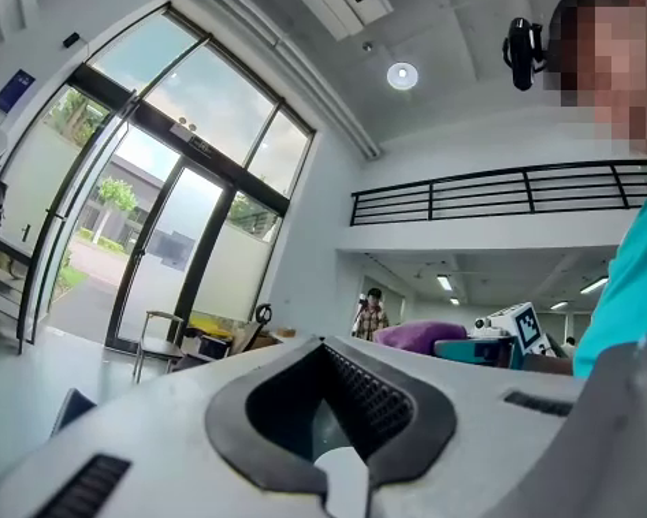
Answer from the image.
From the viewpoint of this photo, point (188, 302) is 2.3m away.
Point (227, 141) lies at a distance from point (215, 323) of about 2.6m.
The depth of point (215, 323) is 2.6m.
Along the camera's viewing axis, point (227, 141) is 2.5m out.
Point (289, 155) lies at a distance from point (208, 110) of about 1.6m.
The Euclidean distance from point (293, 252) to point (394, 114) measures 4.1m.
Relative to the camera, point (394, 114) sits at a depth of 4.1m.
